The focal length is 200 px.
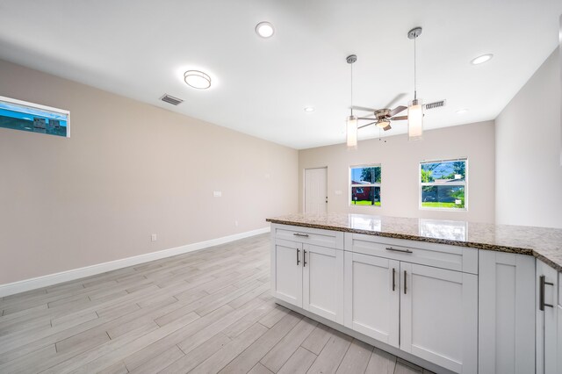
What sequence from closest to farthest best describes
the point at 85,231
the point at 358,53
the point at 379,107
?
1. the point at 358,53
2. the point at 85,231
3. the point at 379,107

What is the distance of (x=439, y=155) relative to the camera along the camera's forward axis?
4.61 metres

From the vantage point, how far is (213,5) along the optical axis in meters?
1.57

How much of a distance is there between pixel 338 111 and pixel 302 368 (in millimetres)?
3667

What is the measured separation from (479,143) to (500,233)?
4149mm

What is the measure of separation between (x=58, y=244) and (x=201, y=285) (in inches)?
78.1

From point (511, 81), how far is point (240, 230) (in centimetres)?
541

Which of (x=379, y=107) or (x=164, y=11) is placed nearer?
(x=164, y=11)

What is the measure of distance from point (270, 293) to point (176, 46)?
295cm

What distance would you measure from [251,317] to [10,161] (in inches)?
131

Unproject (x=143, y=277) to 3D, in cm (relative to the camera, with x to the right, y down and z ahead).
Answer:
(-195, 129, 278)

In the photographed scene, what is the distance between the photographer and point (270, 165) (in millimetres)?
5918

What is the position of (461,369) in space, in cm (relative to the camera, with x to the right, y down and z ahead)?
(112, 113, 121)

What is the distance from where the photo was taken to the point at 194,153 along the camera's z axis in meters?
4.07

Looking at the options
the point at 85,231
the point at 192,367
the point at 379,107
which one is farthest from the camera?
the point at 379,107

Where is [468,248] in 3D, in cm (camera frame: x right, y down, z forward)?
(113, 37, 118)

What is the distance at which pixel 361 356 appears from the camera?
1478 mm

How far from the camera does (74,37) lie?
1.91 m

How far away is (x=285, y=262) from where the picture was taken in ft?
6.62

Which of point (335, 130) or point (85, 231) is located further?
point (335, 130)

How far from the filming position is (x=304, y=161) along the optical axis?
22.5ft

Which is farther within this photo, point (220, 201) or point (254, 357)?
point (220, 201)

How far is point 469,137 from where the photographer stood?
4309 millimetres
